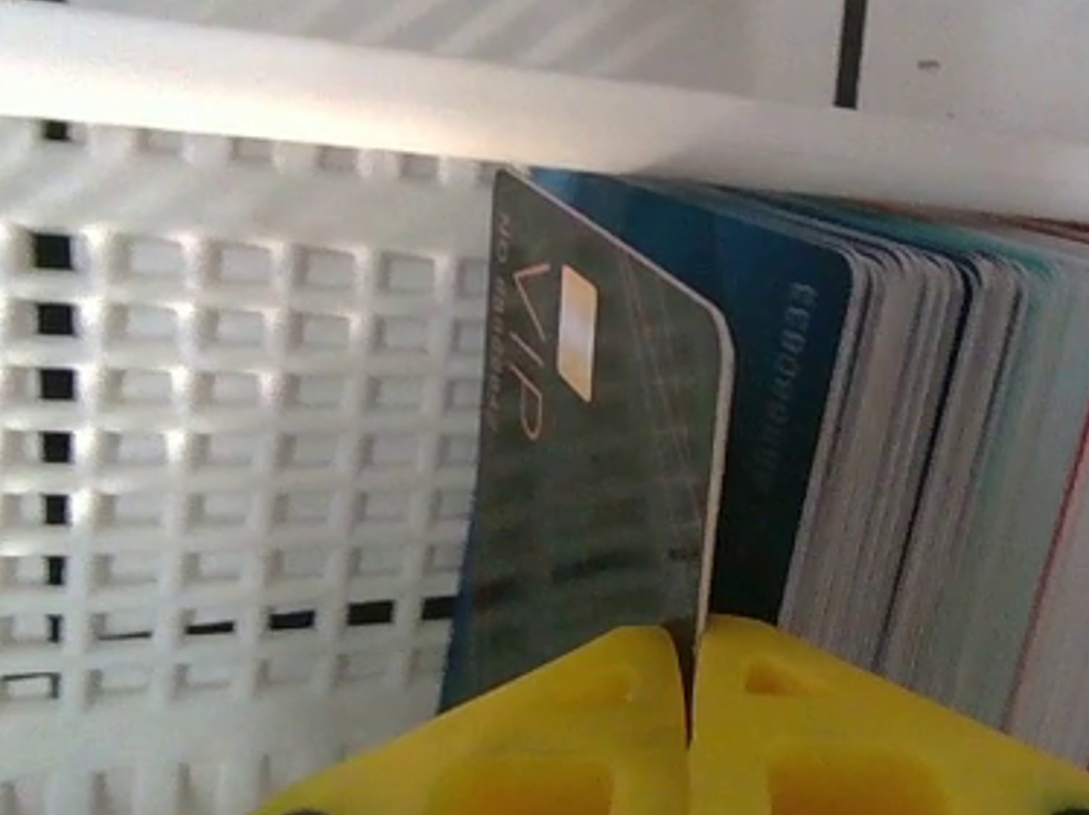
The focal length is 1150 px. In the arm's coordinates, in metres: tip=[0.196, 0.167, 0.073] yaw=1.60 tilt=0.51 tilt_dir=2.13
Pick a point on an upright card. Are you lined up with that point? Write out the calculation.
Upright card: pixel (583, 429)
Where the gripper would land: (566, 562)
Gap right in the image: about 0.000 m
Gap up in the image: about 0.016 m
Image right, in the arm's axes = (cos(yaw), sin(yaw)) = (cos(1.60), sin(1.60)) = (-0.029, 1.000)
Image up, in the arm's axes = (-sin(yaw), cos(yaw)) = (-1.000, -0.029)
Move = gap right * image right + gap up * image up = 0.000 * (-0.029, 1.000) + 0.016 * (-1.000, -0.029) = (-0.016, 0.000) m
Target = tip + move = (0.196, 0.167) + (-0.016, 0.000) = (0.180, 0.167) m
Distance to move = sqrt((-0.016)^2 + 0.000^2) = 0.016 m
Lined up (within 0.02 m)? 0.016 < 0.02, so yes
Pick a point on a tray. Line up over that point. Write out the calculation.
Tray: pixel (161, 312)
Where the gripper would land: (566, 562)
Gap right in the image: about -0.034 m
Gap up in the image: about 0.022 m
Image right, in the arm's axes = (cos(yaw), sin(yaw)) = (cos(1.60), sin(1.60)) = (-0.029, 1.000)
Image up, in the arm's axes = (-sin(yaw), cos(yaw)) = (-1.000, -0.029)
Move = gap right * image right + gap up * image up = -0.034 * (-0.029, 1.000) + 0.022 * (-1.000, -0.029) = (-0.021, -0.035) m
Target = tip + move = (0.196, 0.167) + (-0.021, -0.035) = (0.175, 0.132) m
Distance to move = sqrt((-0.021)^2 + (-0.035)^2) = 0.041 m
Lined up before moving (within 0.02 m)? 0.041 >= 0.02, so no
